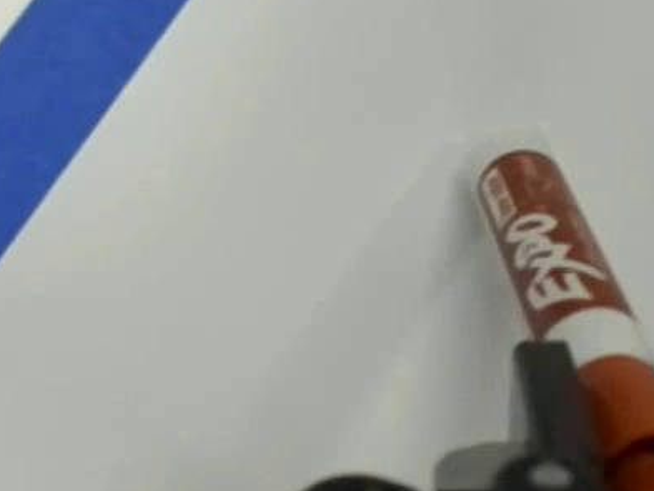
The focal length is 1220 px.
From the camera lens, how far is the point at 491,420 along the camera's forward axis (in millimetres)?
254

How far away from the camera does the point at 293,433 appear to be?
243mm

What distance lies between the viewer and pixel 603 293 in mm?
189

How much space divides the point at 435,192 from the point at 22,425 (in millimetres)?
95

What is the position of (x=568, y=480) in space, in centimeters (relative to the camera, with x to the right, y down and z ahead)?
(2.5, 2.4, 12.4)

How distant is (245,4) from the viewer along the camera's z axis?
0.253m

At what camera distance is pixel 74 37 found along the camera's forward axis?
0.243m

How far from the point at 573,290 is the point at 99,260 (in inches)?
3.77

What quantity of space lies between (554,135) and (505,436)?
67mm

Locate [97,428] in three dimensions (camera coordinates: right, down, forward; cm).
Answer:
(-4.3, 3.5, 23.3)

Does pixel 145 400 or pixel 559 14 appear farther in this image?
pixel 559 14

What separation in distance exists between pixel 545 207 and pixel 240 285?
0.065m

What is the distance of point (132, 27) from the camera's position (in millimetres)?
246

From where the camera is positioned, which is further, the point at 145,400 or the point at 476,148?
the point at 476,148

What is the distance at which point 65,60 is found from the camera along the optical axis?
0.793 feet

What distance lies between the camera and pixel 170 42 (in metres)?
0.248

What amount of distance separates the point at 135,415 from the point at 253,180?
0.171 ft

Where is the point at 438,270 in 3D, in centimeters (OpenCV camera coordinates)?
(2.4, 0.5, 25.6)

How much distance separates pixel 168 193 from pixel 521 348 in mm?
103

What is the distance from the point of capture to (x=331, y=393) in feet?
0.807
